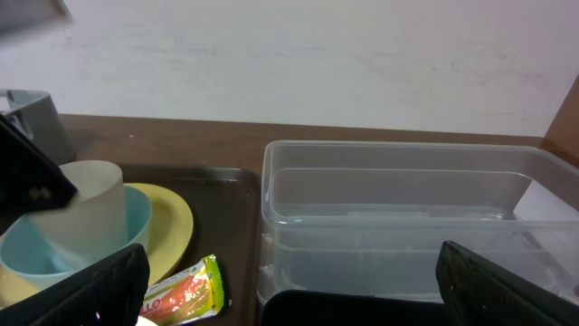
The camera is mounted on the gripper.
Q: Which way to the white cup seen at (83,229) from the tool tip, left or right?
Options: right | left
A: left
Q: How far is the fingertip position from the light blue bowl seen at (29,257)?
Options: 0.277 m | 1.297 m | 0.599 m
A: 0.277 m
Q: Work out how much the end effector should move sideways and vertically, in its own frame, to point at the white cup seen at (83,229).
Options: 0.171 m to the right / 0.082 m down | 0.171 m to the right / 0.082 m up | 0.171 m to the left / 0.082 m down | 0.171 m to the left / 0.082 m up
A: 0.171 m to the left / 0.082 m down
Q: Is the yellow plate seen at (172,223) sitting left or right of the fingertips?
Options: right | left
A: left
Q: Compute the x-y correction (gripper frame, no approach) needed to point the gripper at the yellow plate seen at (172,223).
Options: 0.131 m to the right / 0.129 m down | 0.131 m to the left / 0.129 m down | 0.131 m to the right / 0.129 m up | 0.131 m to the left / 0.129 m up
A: 0.131 m to the left / 0.129 m down
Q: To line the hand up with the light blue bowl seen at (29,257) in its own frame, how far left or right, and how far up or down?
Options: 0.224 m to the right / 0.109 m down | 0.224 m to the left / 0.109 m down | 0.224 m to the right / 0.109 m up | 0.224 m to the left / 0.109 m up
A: 0.224 m to the left / 0.109 m down
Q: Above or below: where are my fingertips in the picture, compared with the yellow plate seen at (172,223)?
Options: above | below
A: below
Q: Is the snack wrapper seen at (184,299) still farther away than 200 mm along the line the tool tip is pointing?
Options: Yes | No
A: No
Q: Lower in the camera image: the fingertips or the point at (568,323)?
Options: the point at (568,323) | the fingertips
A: the point at (568,323)
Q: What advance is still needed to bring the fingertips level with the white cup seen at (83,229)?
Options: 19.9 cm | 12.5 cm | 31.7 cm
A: 12.5 cm
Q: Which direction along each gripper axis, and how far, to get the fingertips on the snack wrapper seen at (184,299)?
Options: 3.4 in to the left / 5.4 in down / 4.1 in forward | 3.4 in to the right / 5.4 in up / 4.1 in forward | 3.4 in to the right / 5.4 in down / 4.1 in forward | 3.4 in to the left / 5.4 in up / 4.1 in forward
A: 3.4 in to the left / 5.4 in down / 4.1 in forward
